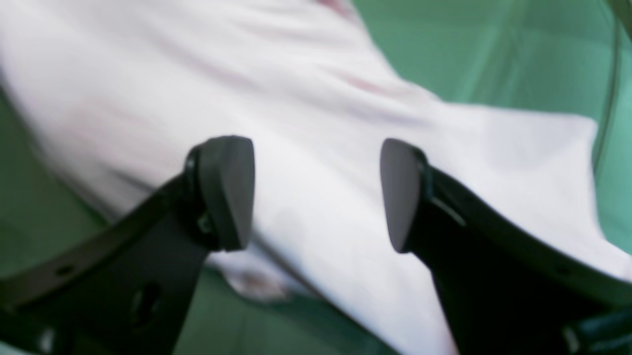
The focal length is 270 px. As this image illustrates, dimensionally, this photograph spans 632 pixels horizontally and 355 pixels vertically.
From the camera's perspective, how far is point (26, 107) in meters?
0.198

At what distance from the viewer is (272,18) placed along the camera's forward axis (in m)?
0.234

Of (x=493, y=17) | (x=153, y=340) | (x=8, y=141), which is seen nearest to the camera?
(x=153, y=340)

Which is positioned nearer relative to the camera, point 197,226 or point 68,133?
point 197,226

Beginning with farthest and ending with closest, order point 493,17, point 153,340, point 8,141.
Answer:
point 493,17, point 8,141, point 153,340

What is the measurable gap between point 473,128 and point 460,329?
223mm

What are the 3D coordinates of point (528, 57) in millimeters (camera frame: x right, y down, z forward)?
(210, -119, 266)

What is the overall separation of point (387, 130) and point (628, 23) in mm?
316

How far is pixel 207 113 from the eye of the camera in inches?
8.46

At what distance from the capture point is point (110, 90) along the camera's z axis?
0.683 feet

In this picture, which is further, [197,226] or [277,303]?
[277,303]

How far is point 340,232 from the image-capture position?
0.215 meters

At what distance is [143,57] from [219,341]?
228 mm

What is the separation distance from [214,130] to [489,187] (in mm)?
241

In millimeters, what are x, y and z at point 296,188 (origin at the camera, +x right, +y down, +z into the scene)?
(-16, 8, 215)

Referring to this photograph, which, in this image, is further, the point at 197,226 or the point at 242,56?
the point at 242,56

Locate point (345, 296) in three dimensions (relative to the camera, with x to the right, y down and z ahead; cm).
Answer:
(2.3, 9.2, 21.0)

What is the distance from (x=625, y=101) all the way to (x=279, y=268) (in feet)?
1.257

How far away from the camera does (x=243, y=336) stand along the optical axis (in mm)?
198

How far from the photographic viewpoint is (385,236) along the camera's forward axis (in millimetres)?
219

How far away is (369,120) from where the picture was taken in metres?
0.234

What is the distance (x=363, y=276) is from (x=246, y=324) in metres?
0.094

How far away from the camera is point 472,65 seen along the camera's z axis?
0.257 m
